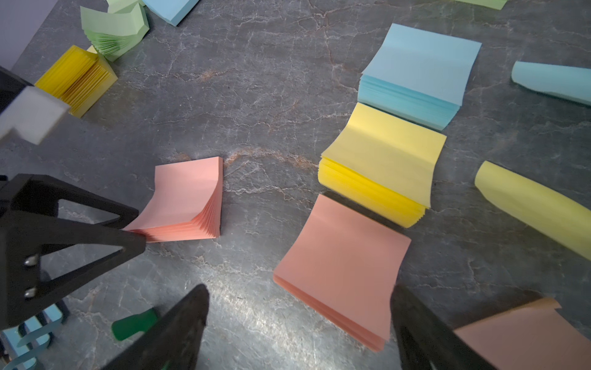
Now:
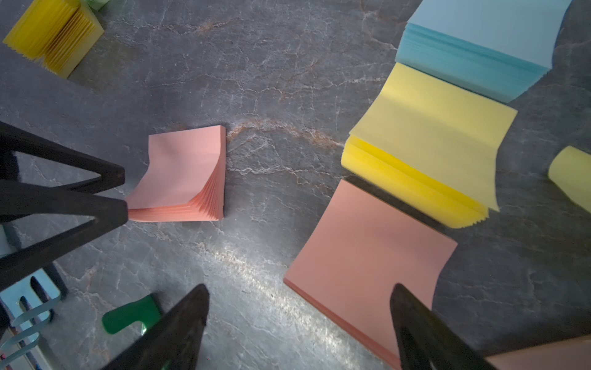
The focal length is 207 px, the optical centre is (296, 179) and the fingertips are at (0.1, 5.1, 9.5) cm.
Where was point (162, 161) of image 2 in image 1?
[167, 188]
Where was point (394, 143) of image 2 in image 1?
[356, 163]
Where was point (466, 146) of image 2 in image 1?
[412, 163]
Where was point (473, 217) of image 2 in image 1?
[417, 216]
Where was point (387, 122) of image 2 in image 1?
[352, 147]
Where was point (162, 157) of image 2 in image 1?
[167, 184]
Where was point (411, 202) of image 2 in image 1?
[375, 209]
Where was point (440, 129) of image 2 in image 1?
[391, 151]
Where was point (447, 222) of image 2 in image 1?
[402, 223]
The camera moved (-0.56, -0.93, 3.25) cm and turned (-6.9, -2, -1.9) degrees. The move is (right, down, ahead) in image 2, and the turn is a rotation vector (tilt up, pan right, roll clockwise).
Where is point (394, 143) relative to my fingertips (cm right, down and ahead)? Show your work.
Same point in image 1: (356, 163)
Lens distortion: small
Without the rotation = (356, 163) rotated by (6.9, 2, 1.9) degrees = (366, 139)
Disparity in x = 366 - 394 = -28 px
Pixels from centre = 366 - 296 = 70 px
Depth = (focal length * move right - pixels from centre * move ahead) / disparity = (207 * (-0.56) - 70 * 3.25) / (-28) = (-115.92 - 227.5) / (-28) = -343.42 / (-28) = 12.3 cm
Right of the camera = (x - centre x) * depth / focal length = (394 - 296) * 12.3 / 207 = 5.8 cm
Down from the camera = (y - centre y) * depth / focal length = (143 - 179) * 12.3 / 207 = -2.1 cm
Offset = (right, down, depth) - fingertips = (5.8, -2.1, 12.3) - (0.1, 5.1, 9.5) = (5.7, -7.2, 2.8) cm
Between the fingers? no
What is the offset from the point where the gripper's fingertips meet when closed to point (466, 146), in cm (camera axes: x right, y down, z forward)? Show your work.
Same point in image 1: (412, 163)
Lens distortion: small
Without the rotation = (412, 163) rotated by (6.9, 2, 1.9) degrees = (425, 141)
Disparity in x = 425 - 466 = -41 px
Pixels from centre = 425 - 296 = 129 px
Depth = (focal length * move right - pixels from centre * move ahead) / disparity = (207 * (-0.56) - 129 * 3.25) / (-41) = (-115.92 - 419.25) / (-41) = -535.17 / (-41) = 13.1 cm
Right of the camera = (x - centre x) * depth / focal length = (466 - 296) * 13.1 / 207 = 10.8 cm
Down from the camera = (y - centre y) * depth / focal length = (146 - 179) * 13.1 / 207 = -2.1 cm
Offset = (right, down, depth) - fingertips = (10.8, -2.1, 13.1) - (0.1, 5.1, 9.5) = (10.7, -7.2, 3.6) cm
Between the fingers? no
